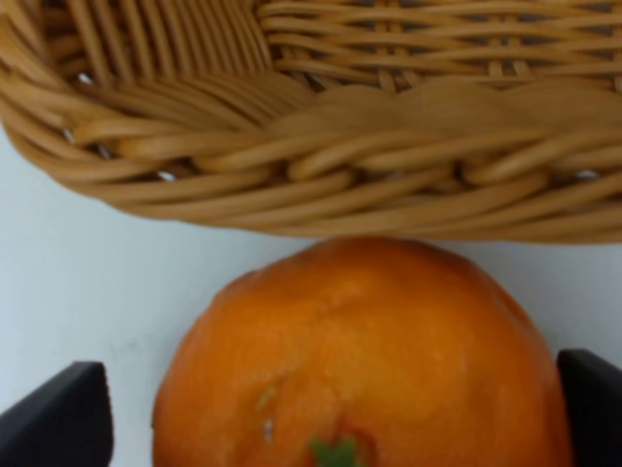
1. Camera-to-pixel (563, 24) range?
13.2 cm
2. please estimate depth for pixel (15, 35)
8.7 cm
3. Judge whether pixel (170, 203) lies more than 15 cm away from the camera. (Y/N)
N
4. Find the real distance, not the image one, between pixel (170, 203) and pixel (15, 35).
3.3 cm
